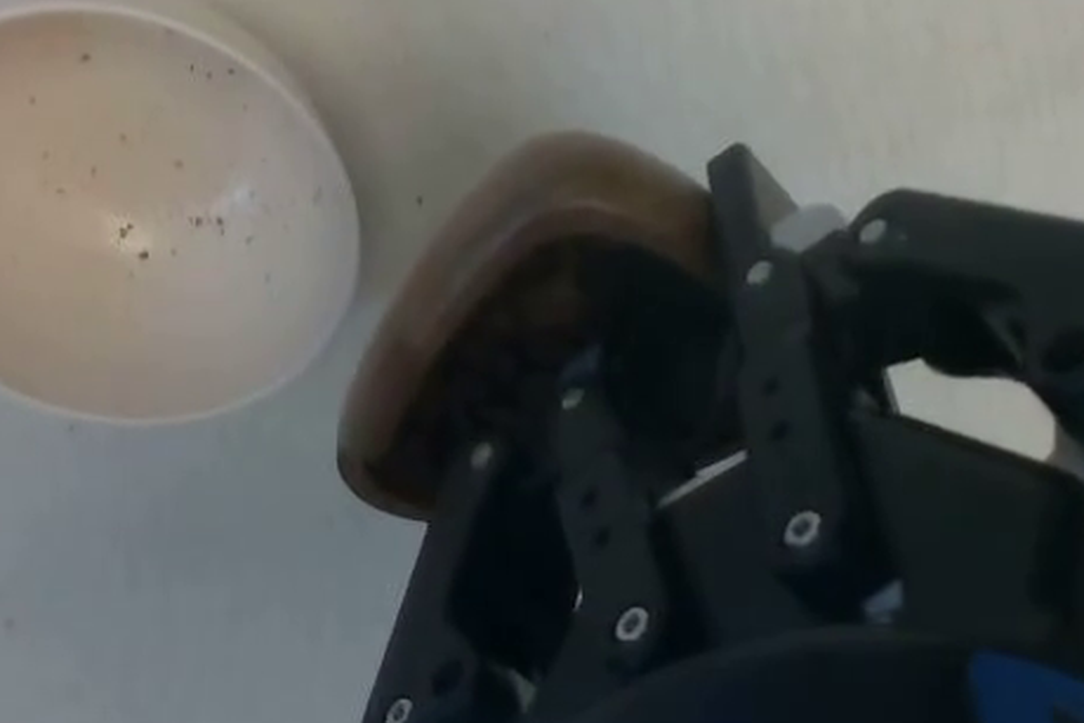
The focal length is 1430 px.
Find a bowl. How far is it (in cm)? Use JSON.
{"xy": [104, 206], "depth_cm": 40.2}
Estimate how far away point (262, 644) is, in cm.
52.9
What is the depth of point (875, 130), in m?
0.409
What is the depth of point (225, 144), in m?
0.393
